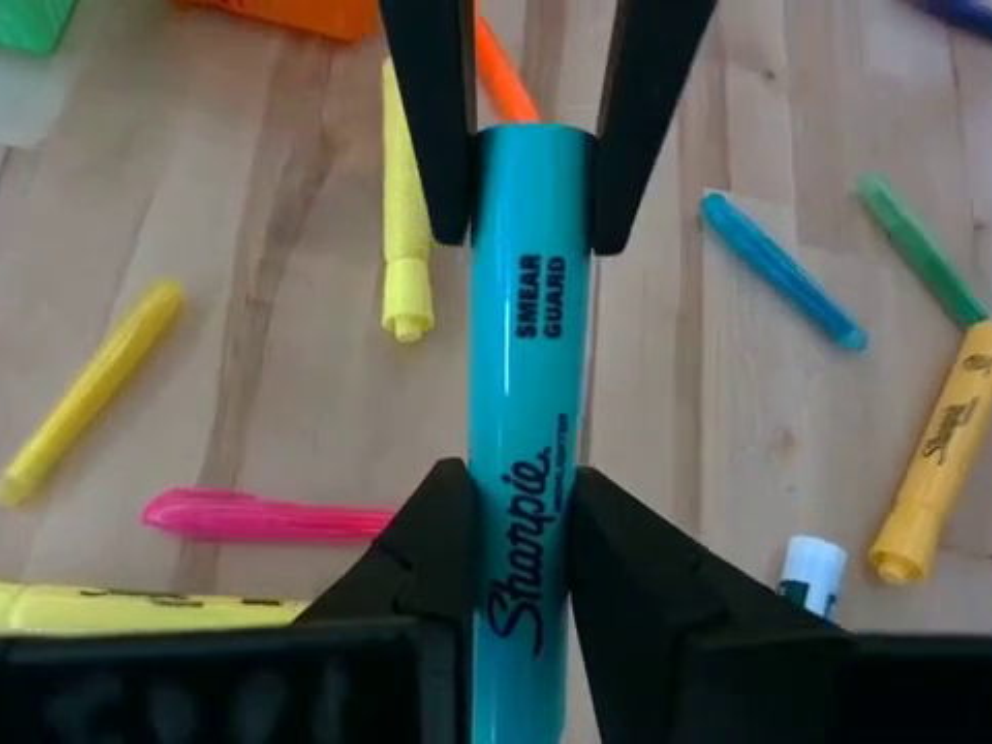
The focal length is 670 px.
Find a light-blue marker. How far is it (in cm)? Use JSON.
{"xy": [734, 226], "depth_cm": 27.6}
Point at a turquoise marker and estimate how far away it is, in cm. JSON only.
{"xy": [532, 218], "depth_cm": 8.9}
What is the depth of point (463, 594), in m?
0.066
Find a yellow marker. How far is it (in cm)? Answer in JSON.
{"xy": [978, 379], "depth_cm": 25.9}
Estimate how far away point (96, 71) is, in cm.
26.5
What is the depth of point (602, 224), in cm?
9.0
